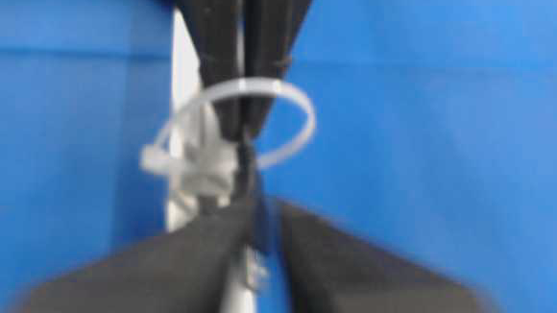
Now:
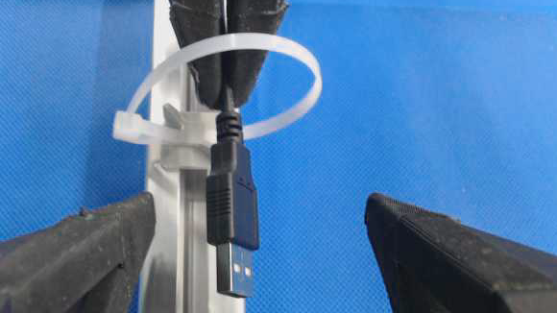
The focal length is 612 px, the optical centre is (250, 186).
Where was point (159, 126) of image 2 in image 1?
[180, 159]
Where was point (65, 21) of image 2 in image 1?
[96, 75]
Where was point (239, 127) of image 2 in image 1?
[253, 155]
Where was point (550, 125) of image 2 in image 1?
[518, 167]
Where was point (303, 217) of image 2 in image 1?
hidden
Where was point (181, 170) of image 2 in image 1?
[198, 196]
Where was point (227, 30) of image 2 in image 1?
[243, 76]
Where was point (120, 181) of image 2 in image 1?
[144, 210]
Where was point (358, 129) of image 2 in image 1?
[350, 168]
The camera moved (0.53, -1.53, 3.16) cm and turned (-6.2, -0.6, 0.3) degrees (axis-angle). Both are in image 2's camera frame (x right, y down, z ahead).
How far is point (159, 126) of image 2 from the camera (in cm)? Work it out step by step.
In image 1: (180, 159)
Lens distortion: small
Without the rotation = (180, 159) rotated by (6.2, 0.6, -0.3) degrees = (185, 92)
Disparity in y = 92 - 126 = -34 px
Pixels from centre = 92 - 186 = -94 px
Depth = (focal length · move down - pixels from centre · move ahead) / disparity = (612 · (-1.53) - (-94) · 3.16) / (-34) = (-936.36 - (-297.04)) / (-34) = -639.32 / (-34) = 18.8 cm
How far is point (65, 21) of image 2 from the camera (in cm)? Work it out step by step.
In image 1: (96, 75)
Lens distortion: small
Without the rotation = (96, 75) rotated by (6.2, 0.6, -0.3) degrees = (98, 6)
Disparity in x = 98 - 65 = 33 px
Pixels from centre = 98 - 250 = -152 px
Depth = (focal length · move right - pixels from centre · move ahead) / disparity = (612 · 0.53 - (-152) · 3.16) / 33 = (324.36 - (-480.32)) / 33 = 804.68 / 33 = 24.4 cm
